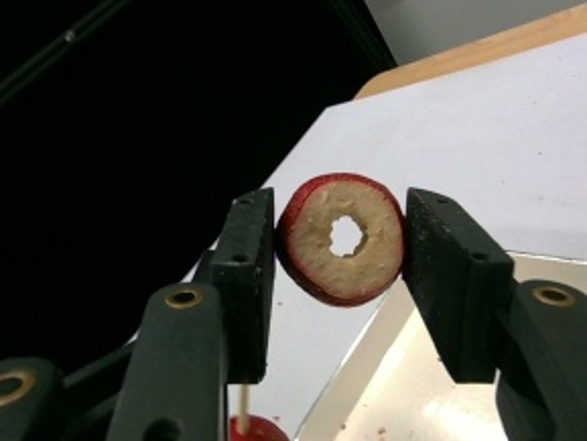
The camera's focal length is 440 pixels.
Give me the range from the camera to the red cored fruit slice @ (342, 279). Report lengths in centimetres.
8.1
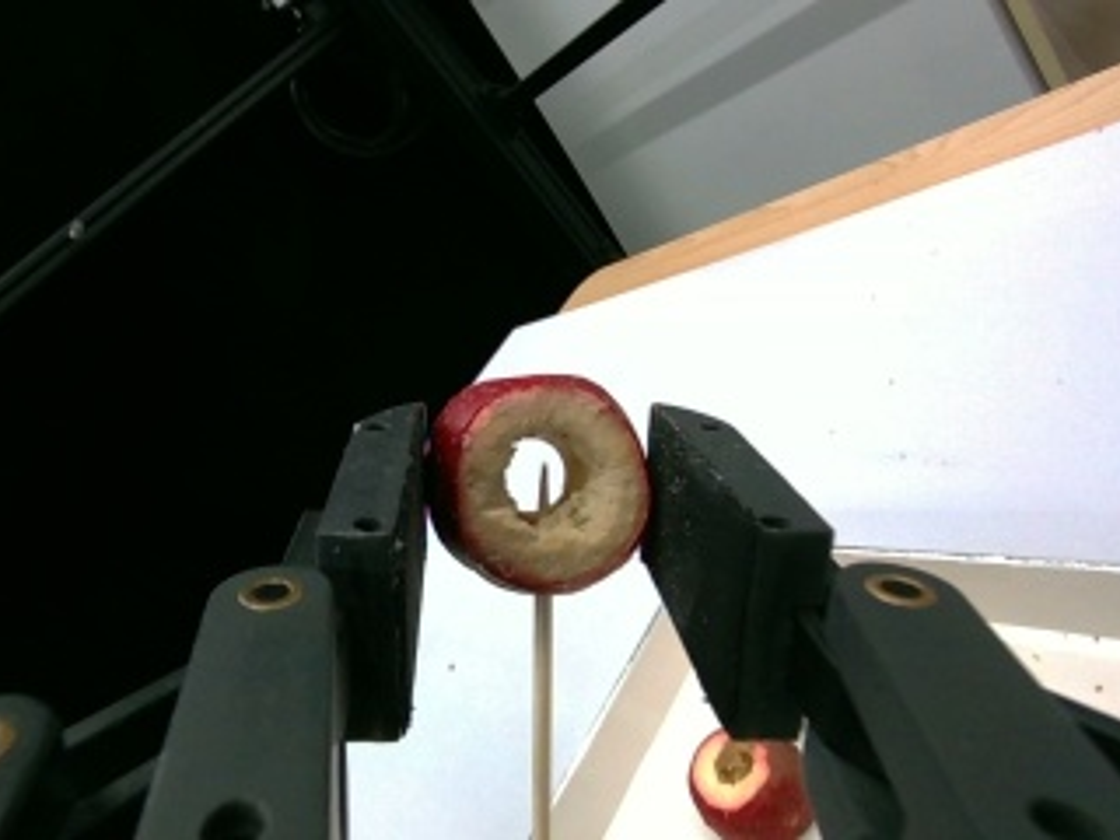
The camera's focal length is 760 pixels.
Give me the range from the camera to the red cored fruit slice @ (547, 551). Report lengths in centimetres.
8.3
